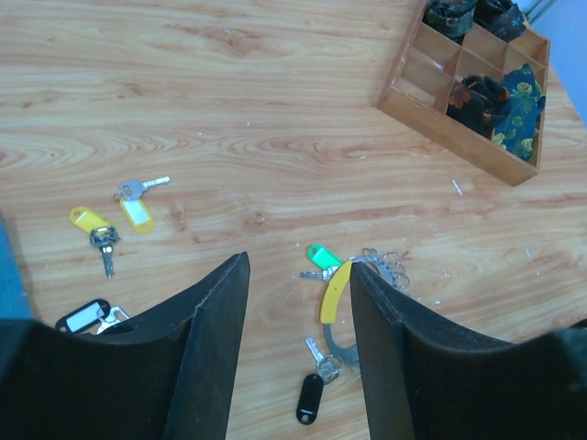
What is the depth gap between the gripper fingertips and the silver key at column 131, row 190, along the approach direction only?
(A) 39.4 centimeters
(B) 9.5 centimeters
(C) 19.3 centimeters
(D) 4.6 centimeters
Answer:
(C)
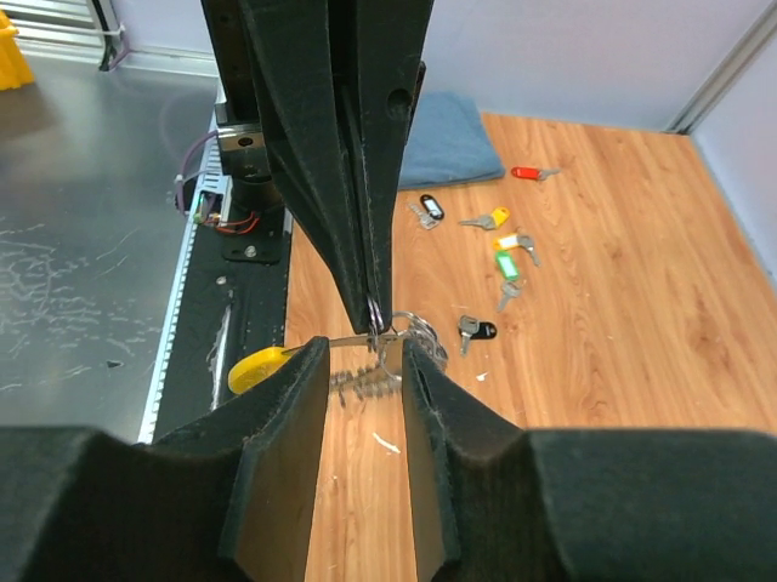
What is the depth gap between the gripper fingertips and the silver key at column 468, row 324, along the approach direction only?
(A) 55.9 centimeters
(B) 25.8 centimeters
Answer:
(B)
